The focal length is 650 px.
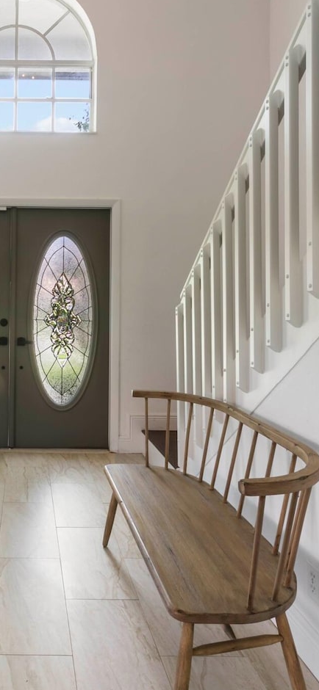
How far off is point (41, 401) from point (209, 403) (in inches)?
104

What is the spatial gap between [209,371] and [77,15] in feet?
12.1

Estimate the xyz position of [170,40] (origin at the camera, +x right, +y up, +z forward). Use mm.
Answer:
(91, 2520, 5154)

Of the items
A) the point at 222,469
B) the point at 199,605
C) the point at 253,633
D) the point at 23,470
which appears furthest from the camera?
the point at 23,470

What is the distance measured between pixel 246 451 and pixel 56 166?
326 cm

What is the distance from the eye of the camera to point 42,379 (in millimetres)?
5339

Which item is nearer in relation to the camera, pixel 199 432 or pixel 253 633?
pixel 253 633

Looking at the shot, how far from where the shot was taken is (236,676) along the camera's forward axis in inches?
90.2

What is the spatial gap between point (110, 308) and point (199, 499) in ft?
9.07

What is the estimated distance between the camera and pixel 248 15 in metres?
5.22

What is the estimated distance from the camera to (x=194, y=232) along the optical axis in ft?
17.2

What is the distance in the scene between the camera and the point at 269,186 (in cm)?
230

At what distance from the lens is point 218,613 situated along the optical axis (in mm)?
1804

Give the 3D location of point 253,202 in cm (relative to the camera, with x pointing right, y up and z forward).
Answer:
(36, 54, 243)

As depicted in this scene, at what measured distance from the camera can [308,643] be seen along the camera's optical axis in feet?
7.53

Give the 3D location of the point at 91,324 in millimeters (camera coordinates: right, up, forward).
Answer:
(-564, 177, 5352)

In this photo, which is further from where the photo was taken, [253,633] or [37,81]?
[37,81]

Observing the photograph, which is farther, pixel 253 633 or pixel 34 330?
pixel 34 330

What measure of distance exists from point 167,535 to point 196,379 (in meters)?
1.24

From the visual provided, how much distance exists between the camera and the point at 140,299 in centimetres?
525

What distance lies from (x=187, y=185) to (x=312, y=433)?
3.43 meters

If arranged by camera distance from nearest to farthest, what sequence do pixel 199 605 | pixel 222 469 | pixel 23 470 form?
1. pixel 199 605
2. pixel 222 469
3. pixel 23 470

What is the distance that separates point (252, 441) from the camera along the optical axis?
8.23ft
